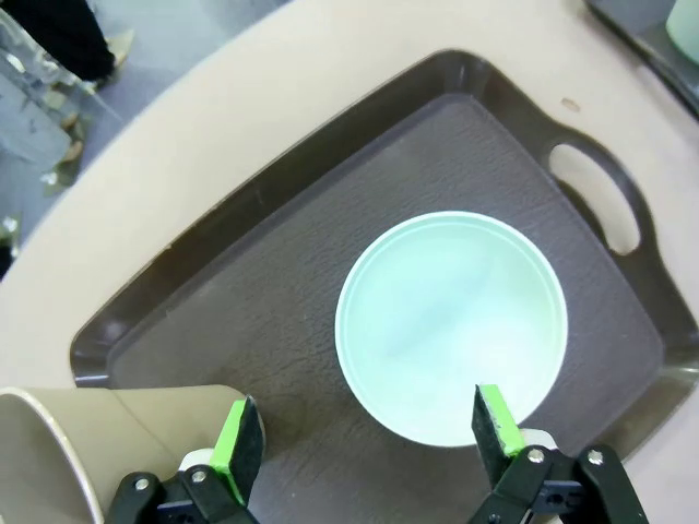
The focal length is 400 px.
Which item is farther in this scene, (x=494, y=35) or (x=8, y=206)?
(x=8, y=206)

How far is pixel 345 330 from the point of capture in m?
0.188

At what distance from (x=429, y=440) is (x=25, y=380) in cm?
38.7

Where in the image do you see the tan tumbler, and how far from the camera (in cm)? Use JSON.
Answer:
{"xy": [97, 447], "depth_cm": 9.9}

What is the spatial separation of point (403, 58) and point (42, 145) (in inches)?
67.96

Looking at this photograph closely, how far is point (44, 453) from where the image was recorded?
0.130 metres

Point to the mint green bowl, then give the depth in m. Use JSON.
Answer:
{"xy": [449, 328], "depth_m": 0.223}

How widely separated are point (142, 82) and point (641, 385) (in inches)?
72.30

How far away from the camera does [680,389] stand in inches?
7.03

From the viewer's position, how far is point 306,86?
11.30 inches

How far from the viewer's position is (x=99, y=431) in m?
0.106

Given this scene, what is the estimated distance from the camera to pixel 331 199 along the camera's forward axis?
0.261 m

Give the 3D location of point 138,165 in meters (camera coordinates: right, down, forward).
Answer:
(-0.184, -0.090, 0.305)

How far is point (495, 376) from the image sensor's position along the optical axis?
200 mm

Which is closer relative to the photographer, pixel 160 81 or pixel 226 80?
pixel 226 80

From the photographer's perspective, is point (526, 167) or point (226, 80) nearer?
point (526, 167)

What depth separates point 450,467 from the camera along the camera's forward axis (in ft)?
0.712

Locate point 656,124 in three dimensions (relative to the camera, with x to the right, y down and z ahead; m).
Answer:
(0.246, -0.114, 0.232)

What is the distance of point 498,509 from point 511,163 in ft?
0.741
